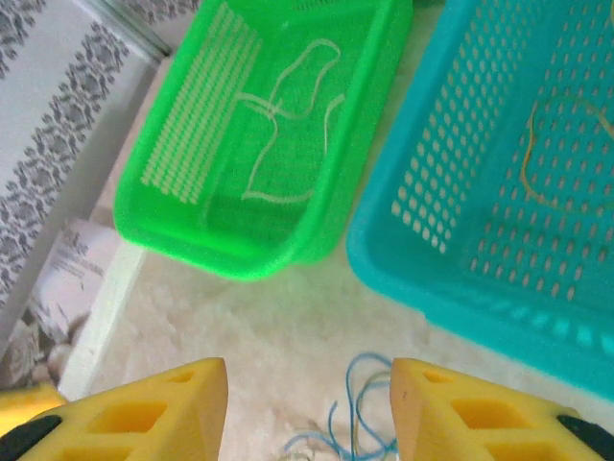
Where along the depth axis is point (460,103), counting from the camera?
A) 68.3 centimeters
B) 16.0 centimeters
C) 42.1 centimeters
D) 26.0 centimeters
D

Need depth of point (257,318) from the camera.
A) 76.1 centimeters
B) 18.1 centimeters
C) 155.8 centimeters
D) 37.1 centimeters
D

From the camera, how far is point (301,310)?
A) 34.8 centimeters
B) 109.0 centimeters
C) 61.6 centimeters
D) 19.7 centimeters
A

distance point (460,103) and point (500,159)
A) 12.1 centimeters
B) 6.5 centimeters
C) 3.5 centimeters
B

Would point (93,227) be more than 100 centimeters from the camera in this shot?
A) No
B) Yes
A

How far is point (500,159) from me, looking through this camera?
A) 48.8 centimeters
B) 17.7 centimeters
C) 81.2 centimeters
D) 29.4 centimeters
D

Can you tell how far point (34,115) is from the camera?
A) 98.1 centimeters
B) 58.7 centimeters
B

